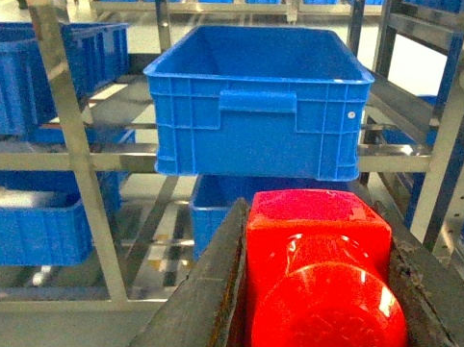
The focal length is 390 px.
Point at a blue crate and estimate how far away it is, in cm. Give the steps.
Pixel: (254, 102)
Edges: (154, 98), (363, 106)
Size in the image = sqrt((363 - 154)**2 + (106 - 98)**2) = 209 px
True size ~ 29.8 cm
Depth = focal length * true size / size in the image = 390 * 29.8 / 209 = 55.6 cm
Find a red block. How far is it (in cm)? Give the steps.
Pixel: (319, 246)
Edges: (247, 268), (387, 268)
Size in the image = 387 - 247 = 140 px
True size ~ 2.9 cm
Depth = focal length * true size / size in the image = 390 * 2.9 / 140 = 8.1 cm
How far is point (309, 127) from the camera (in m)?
0.56
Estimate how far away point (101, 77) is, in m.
1.08
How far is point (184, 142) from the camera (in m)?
0.57
